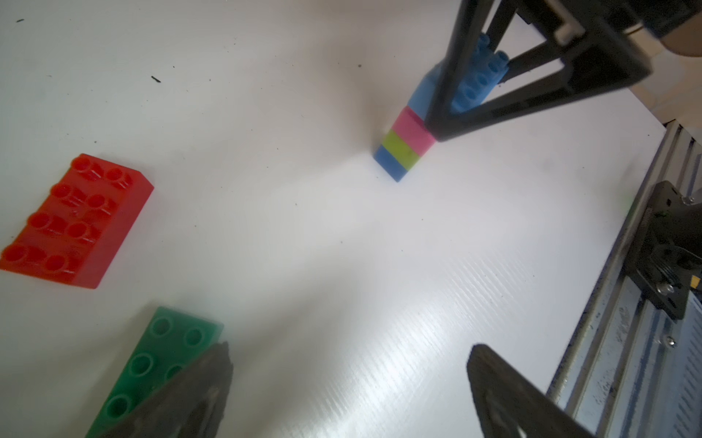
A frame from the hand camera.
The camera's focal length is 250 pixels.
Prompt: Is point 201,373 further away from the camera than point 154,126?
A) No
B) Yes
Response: A) No

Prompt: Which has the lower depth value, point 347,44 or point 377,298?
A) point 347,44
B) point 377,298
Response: B) point 377,298

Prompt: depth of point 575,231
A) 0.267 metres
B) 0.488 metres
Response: A) 0.267 metres

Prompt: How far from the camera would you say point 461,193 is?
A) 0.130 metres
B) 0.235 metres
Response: B) 0.235 metres

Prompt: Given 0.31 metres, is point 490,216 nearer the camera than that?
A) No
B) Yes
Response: B) Yes

